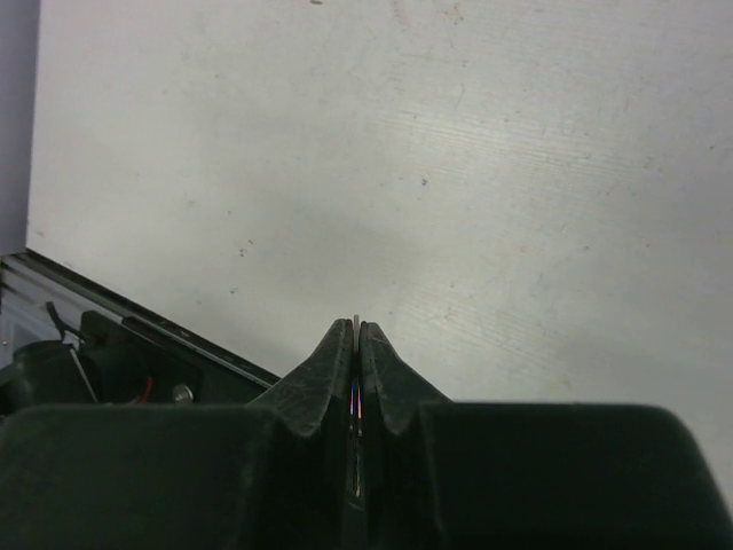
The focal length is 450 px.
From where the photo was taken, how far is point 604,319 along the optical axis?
0.32 m

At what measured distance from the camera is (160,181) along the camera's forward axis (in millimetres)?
495

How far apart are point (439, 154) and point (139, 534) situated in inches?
14.03

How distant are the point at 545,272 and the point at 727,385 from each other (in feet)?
0.44

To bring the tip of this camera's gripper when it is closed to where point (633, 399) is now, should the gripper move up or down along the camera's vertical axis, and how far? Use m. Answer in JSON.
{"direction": "down", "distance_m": 0.071}

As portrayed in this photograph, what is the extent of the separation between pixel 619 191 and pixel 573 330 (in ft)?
0.34

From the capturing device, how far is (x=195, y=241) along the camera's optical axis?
1.587 ft

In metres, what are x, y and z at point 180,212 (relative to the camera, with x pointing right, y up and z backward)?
(-0.200, 0.066, -0.488)

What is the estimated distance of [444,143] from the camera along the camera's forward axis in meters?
0.36

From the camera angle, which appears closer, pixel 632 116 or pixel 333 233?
pixel 632 116

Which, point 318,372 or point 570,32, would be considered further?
point 570,32

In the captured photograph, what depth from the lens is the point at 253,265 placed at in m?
0.45

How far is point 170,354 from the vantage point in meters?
0.51

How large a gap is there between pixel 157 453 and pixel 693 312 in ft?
1.17

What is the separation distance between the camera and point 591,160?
313 millimetres

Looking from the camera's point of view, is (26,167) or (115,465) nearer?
(115,465)

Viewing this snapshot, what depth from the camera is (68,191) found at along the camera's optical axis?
1.860ft

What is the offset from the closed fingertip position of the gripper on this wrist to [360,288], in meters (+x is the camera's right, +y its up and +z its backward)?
(-0.001, 0.006, -0.254)

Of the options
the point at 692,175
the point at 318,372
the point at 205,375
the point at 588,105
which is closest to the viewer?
the point at 318,372

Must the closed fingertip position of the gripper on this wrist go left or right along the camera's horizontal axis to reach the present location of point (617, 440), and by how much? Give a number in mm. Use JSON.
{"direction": "right", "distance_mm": 21}

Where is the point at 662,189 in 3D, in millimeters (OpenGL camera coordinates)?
(199, 56, -297)

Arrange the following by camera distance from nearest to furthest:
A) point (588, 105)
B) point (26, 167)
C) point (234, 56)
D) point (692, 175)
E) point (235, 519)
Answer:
point (235, 519)
point (692, 175)
point (588, 105)
point (234, 56)
point (26, 167)

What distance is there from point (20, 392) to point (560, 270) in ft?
1.57

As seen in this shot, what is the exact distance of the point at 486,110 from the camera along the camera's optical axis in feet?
1.11

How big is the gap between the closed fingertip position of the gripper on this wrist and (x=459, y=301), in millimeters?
231

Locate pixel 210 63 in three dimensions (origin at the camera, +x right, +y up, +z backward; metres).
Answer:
(-0.154, 0.209, -0.446)

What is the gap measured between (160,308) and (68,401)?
0.441ft
